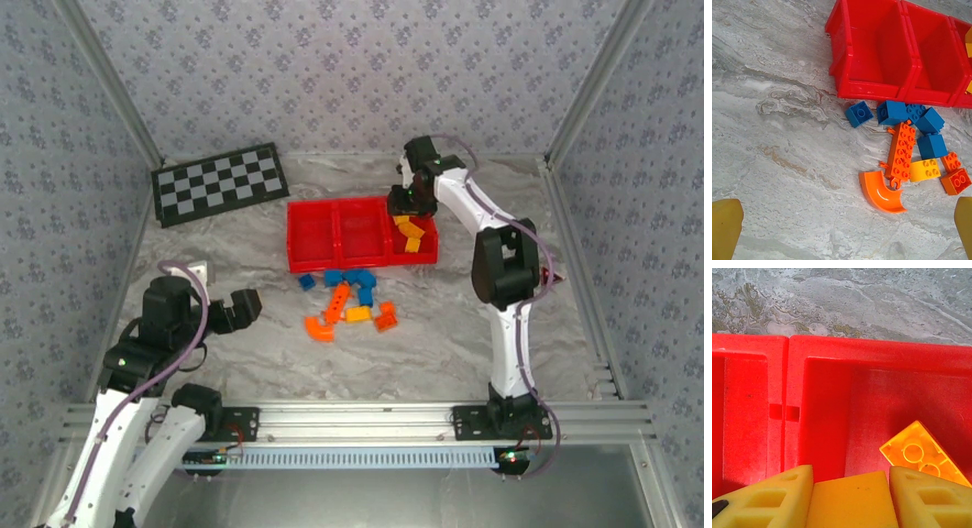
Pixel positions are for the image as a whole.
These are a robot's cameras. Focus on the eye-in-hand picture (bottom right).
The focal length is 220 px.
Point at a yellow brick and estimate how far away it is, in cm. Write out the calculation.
Location: (850, 500)
Edge pixels: (811, 499), (891, 499)
Size in pixels = 891 − 811 = 80 px
Real size ≈ 2.9 cm
Depth = focal length × real size ÷ size in pixels = 220 × 2.9 ÷ 80 = 8.0 cm
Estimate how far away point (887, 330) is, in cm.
16.1
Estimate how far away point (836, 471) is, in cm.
15.6
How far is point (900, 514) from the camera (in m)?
0.072
